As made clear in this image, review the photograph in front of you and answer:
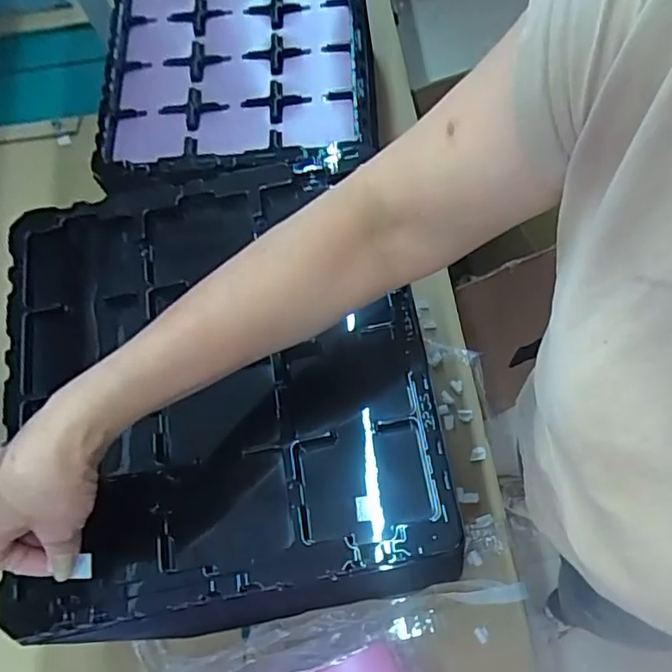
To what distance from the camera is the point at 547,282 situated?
0.641 m

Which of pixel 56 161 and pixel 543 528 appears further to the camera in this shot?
pixel 56 161

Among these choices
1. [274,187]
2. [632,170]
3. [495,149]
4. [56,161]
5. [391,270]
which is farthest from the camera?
[56,161]

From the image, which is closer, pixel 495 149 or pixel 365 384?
pixel 495 149

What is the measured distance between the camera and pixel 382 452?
0.425 m

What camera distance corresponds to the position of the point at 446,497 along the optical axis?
0.388m

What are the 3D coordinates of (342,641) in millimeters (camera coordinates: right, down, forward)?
(9, 309, 521)

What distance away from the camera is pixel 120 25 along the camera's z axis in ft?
2.973

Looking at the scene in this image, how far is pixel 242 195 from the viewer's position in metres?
0.564

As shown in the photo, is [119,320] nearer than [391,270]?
No

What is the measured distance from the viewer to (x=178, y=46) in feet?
2.948

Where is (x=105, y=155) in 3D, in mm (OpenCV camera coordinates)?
(-260, -200, 795)

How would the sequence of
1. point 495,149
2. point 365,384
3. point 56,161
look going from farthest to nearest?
point 56,161 → point 365,384 → point 495,149

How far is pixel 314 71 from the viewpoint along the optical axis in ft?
2.705

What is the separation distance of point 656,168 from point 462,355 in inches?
20.09

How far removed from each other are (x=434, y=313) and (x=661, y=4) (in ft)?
1.795

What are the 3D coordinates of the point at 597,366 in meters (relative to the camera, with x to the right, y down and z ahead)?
(0.132, 0.016, 0.261)

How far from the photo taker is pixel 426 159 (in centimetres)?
32.9

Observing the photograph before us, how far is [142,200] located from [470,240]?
32.5 centimetres

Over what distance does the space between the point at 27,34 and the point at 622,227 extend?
123.8 centimetres

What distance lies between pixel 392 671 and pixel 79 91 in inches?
44.88

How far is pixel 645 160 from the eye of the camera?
0.227 meters
